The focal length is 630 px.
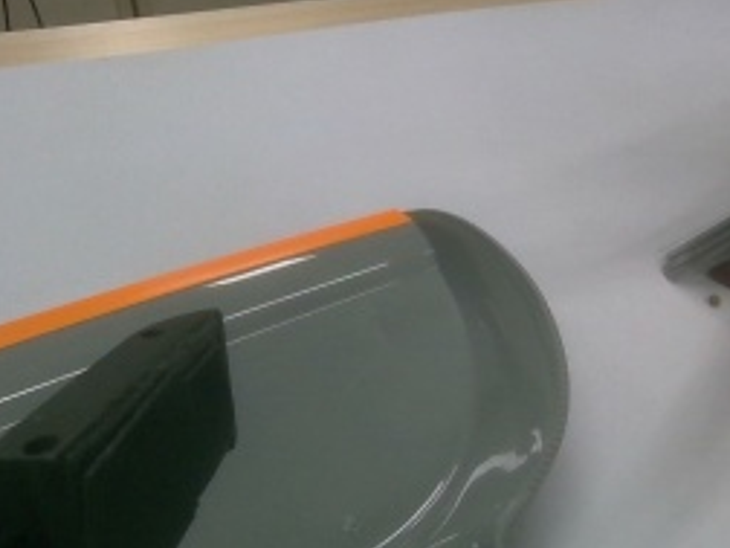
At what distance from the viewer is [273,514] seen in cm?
17.2

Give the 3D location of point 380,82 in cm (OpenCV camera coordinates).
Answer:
(1.0, -10.9, 36.6)

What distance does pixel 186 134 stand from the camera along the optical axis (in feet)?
1.031

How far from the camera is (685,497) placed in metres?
0.178

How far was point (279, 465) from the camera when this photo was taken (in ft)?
0.601

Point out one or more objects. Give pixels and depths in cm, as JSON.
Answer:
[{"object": "grey dustpan", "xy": [311, 413], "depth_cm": 19.6}]

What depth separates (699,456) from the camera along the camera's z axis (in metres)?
0.188

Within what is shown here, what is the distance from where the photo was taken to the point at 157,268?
0.243 meters

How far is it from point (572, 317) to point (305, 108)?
184mm

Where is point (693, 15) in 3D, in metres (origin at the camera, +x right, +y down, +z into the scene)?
(0.275, -0.216, 0.500)

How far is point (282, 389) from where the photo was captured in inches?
7.96

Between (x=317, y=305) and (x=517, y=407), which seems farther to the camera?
(x=317, y=305)

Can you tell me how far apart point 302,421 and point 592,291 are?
128 mm

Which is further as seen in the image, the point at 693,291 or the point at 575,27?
the point at 575,27

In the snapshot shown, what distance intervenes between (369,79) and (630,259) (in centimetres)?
18.8

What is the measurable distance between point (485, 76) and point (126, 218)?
0.228 m

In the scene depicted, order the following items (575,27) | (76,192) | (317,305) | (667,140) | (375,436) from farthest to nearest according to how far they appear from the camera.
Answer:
(575,27), (667,140), (76,192), (317,305), (375,436)

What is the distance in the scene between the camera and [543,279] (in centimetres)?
24.9
